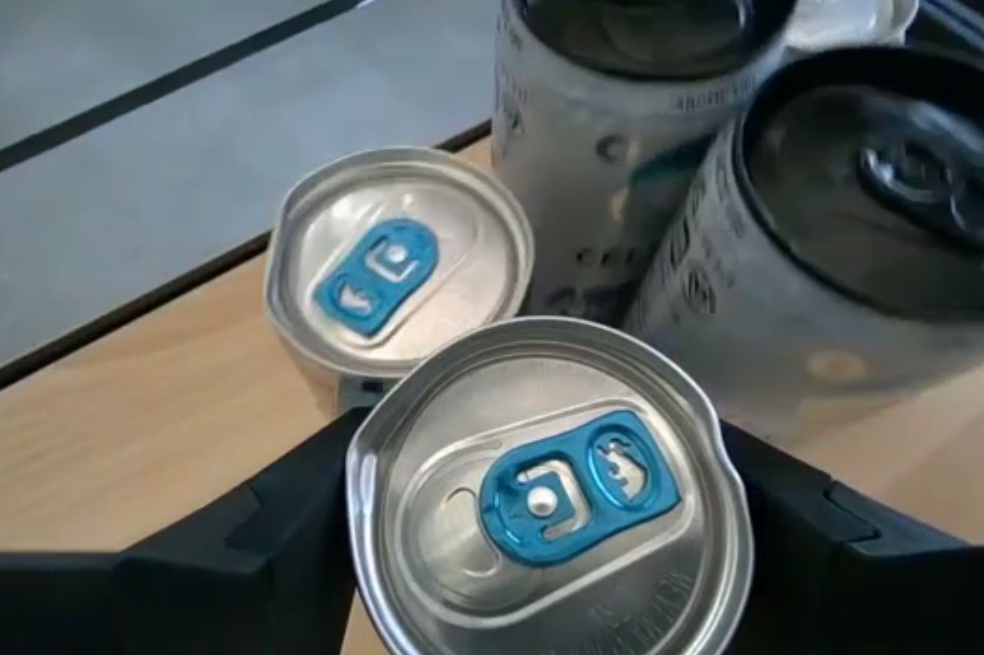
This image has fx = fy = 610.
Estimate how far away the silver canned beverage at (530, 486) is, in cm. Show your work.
Actual size ≈ 5.0 cm
Endpoints: (348, 488), (740, 485)
Size in the image = √((740 − 348)² + (488 − 485)²) = 392 px
Distance = focal length × actual size / size in the image = 610 × 5.0 / 392 = 7.8 cm
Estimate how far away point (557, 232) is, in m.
0.15
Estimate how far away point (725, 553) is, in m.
0.07
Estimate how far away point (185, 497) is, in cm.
23.3
